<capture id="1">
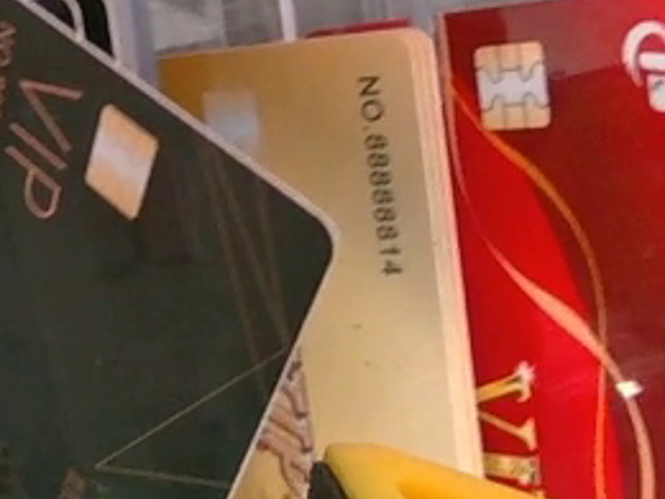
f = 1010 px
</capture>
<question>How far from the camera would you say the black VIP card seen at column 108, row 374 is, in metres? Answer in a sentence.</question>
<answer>The black VIP card seen at column 108, row 374 is at a depth of 0.123 meters.</answer>
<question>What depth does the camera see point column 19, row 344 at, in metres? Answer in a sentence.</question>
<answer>From the lens, point column 19, row 344 is about 0.128 meters away.</answer>
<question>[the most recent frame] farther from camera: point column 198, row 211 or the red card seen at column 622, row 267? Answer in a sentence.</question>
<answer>Of the pair point column 198, row 211 and the red card seen at column 622, row 267, the one farther out is the red card seen at column 622, row 267.</answer>
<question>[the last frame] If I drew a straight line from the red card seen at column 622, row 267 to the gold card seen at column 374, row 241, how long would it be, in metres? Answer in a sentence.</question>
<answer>The distance separating the red card seen at column 622, row 267 and the gold card seen at column 374, row 241 is roughly 0.031 meters.</answer>
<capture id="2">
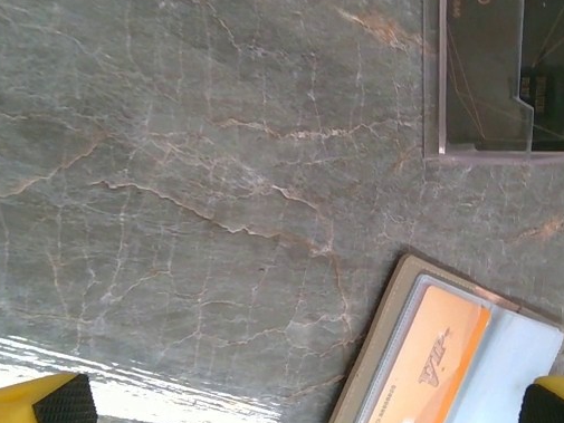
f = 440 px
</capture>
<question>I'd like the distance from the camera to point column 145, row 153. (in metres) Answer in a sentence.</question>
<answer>The distance between the lens and point column 145, row 153 is 0.167 meters.</answer>
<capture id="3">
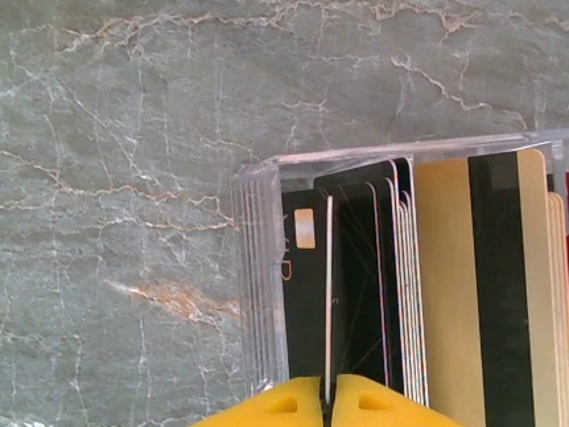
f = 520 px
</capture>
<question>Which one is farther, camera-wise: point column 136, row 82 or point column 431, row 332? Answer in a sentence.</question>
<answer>Of point column 136, row 82 and point column 431, row 332, the more remote from the camera is point column 136, row 82.</answer>
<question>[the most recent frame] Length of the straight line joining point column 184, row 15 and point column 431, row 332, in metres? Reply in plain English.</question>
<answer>Straight-line distance, point column 184, row 15 to point column 431, row 332: 0.129 meters.</answer>
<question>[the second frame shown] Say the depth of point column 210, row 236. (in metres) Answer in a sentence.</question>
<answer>From where the picture was taken, point column 210, row 236 is about 0.181 meters away.</answer>
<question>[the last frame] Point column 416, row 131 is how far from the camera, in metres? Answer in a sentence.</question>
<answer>The estimated depth of point column 416, row 131 from the camera is 0.171 meters.</answer>
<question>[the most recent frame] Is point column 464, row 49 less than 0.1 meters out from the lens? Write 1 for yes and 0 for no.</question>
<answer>0</answer>
